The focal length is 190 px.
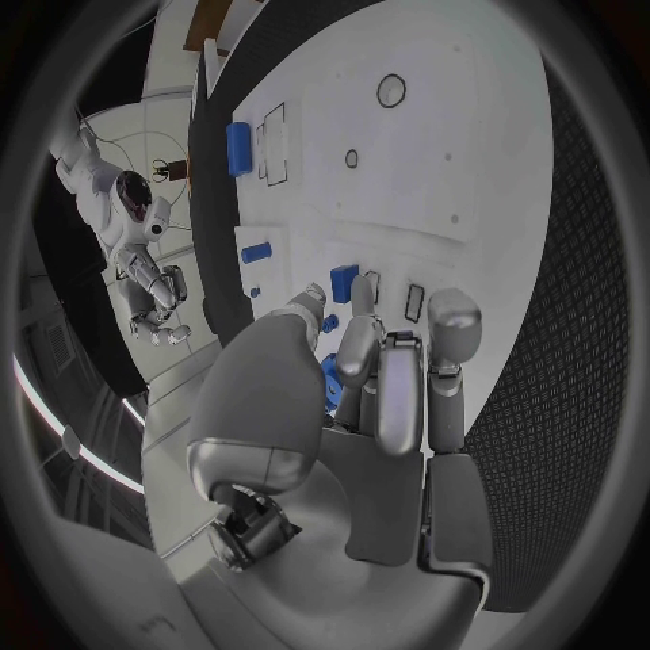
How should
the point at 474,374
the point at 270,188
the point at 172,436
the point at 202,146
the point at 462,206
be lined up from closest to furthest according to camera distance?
the point at 462,206 < the point at 474,374 < the point at 270,188 < the point at 202,146 < the point at 172,436

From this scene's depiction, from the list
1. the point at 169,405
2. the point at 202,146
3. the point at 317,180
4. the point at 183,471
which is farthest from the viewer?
the point at 169,405

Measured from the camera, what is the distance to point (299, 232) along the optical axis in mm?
187

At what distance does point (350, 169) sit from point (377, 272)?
6.7 centimetres

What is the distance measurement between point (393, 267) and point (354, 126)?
0.092m

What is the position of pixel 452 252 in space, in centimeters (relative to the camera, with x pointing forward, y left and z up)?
(9.7, -7.9, 3.8)

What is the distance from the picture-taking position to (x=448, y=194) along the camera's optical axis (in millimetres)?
83

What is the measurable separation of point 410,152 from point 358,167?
4.1 cm

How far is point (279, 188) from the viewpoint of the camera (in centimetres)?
18.8

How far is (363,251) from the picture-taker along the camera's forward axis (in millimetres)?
137

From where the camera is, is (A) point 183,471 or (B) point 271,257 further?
(A) point 183,471

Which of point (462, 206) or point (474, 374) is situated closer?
point (462, 206)

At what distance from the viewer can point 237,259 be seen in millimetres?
343

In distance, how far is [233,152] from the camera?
0.607ft

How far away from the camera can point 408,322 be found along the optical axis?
0.130m

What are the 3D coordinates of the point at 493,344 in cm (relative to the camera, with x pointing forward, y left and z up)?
(9.4, -11.1, -0.9)

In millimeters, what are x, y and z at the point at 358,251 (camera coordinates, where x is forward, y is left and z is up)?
(141, -24, 48)

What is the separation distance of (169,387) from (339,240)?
116.23 inches

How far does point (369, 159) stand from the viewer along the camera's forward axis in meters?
0.108

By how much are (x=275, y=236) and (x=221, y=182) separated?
0.876 ft

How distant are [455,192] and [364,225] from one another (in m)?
0.070

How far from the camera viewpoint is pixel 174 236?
107.9 centimetres

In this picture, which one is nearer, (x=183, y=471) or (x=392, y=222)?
(x=392, y=222)
